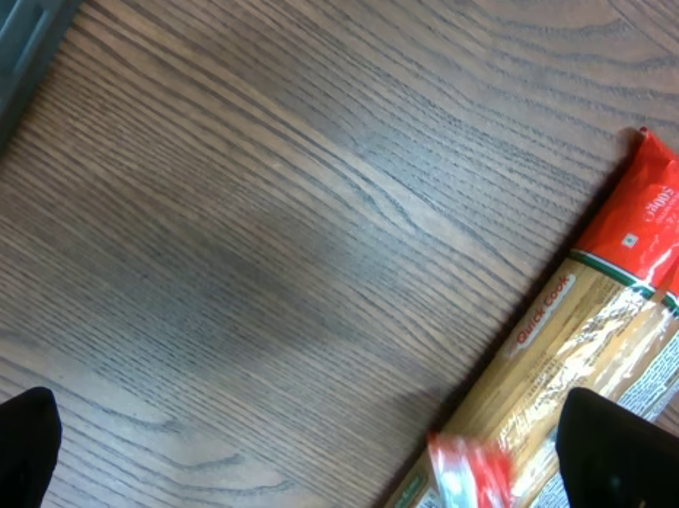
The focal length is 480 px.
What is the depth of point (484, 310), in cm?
24.4
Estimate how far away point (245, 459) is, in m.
0.252
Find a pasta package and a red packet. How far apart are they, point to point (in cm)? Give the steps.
Pasta package: at (622, 319), depth ≈ 21.0 cm
Red packet: at (462, 465), depth ≈ 22.9 cm
Difference in the image plane ≈ 9.9 cm
Depth difference = 22.9 - 21.0 = 1.9 cm
Total distance = √(difference in the image plane² + depth difference²) = √(9.9² + 1.9²) = 10.1 cm
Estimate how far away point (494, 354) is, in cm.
24.7
